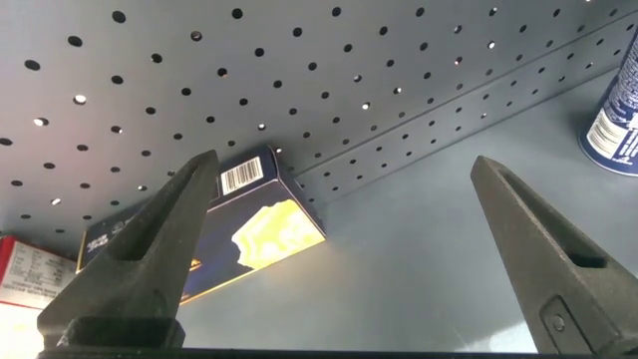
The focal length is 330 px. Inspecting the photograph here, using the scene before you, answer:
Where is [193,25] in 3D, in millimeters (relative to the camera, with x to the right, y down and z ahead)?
(-61, -77, 157)

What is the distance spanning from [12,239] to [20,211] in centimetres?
2.3

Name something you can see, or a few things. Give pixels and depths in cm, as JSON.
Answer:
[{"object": "back can", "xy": [616, 114], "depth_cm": 21.0}]

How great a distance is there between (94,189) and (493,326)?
0.282 metres

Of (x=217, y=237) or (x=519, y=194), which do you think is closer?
(x=519, y=194)

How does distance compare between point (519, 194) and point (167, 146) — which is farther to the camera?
point (167, 146)

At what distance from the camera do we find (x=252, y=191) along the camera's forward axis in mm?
205

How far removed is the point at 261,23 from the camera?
0.167 m

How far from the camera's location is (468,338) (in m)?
0.220

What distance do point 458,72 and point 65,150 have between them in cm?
25.9

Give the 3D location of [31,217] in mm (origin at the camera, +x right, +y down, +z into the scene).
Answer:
(-192, 23, 213)

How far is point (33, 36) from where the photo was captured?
14.0 centimetres

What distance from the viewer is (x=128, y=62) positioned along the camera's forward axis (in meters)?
0.160

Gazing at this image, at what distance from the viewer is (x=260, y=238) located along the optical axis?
0.249 metres

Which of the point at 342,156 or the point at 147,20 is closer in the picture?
the point at 147,20

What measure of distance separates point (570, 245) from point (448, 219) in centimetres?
18.4

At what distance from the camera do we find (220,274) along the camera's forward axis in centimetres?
27.4

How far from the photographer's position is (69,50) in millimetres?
149
